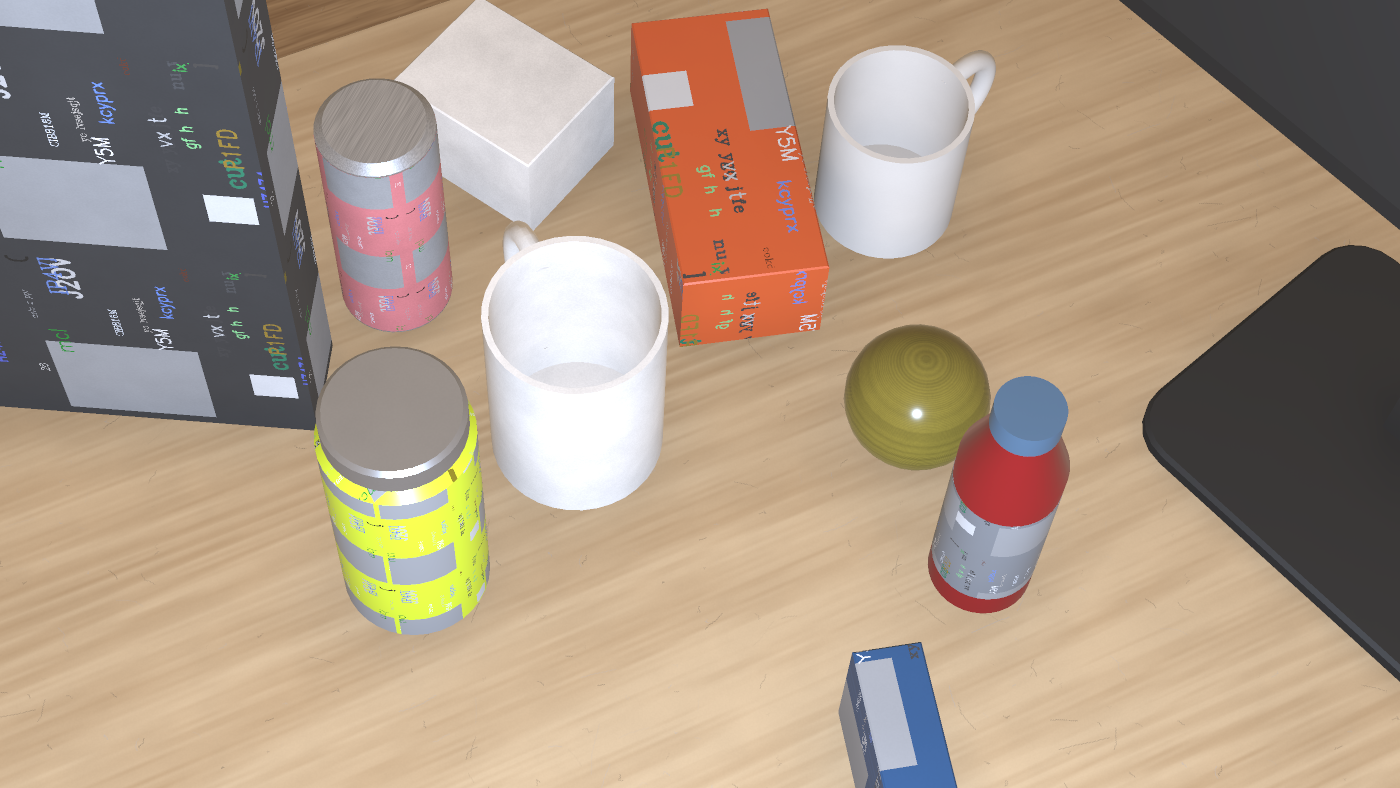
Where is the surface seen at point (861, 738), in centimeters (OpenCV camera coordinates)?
(6.7, 14.3, 94.7)

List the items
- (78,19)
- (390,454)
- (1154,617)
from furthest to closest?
(1154,617)
(390,454)
(78,19)

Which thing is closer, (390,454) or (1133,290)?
(390,454)

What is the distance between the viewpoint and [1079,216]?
1.136 m

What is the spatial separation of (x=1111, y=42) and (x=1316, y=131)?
242mm

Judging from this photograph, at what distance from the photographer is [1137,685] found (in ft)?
3.311

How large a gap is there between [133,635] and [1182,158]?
564mm

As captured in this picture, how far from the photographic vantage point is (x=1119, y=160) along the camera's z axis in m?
1.154

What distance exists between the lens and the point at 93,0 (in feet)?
2.619

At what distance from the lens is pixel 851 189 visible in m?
1.081

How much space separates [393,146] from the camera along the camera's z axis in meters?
0.977

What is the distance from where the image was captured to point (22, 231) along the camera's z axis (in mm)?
929

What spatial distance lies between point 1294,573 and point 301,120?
1.742 feet

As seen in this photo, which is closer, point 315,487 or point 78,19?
point 78,19

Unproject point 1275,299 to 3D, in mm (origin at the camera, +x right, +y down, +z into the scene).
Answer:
(279, -46, 1103)

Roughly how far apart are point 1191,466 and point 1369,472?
0.272 feet

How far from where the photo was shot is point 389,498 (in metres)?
0.895

